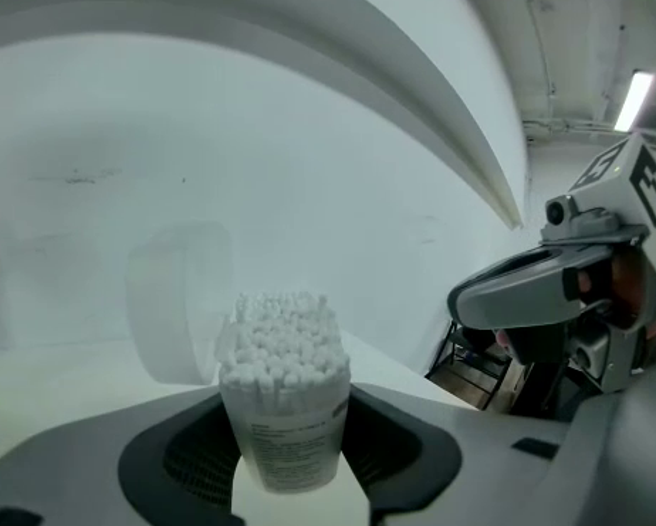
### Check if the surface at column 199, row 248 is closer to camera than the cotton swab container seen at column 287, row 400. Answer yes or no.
no

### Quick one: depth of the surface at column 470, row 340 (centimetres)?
125.5

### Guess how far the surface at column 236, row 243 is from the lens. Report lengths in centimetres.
39.5

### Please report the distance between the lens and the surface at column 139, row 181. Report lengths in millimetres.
261

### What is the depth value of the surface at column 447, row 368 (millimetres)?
1602

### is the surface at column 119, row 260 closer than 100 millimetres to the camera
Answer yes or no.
no

